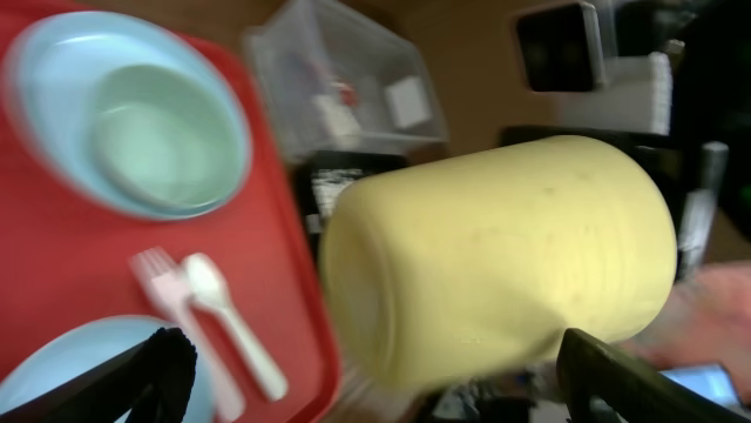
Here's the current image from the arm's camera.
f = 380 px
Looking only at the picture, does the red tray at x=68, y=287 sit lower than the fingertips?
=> No.
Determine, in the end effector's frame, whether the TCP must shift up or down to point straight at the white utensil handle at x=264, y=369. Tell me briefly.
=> Shift down.
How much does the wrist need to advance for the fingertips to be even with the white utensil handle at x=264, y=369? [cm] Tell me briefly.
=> 17.8 cm along the approach axis.
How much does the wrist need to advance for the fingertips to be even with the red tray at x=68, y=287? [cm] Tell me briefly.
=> 13.6 cm along the approach axis.
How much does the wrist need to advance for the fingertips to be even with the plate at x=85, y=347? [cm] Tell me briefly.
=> 10.8 cm along the approach axis.
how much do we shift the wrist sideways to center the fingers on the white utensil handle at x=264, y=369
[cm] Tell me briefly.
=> Just about 10.2 cm to the left.
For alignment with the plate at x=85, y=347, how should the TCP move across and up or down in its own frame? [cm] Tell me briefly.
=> You'd move 18.6 cm to the left and 11.2 cm down.
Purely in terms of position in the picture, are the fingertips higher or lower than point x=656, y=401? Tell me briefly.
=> The fingertips are higher in the picture.
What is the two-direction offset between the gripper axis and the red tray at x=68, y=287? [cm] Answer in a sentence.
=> The gripper should go 20.8 cm to the left and 8.5 cm down.
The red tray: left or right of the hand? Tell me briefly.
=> Pretty sure it's left.
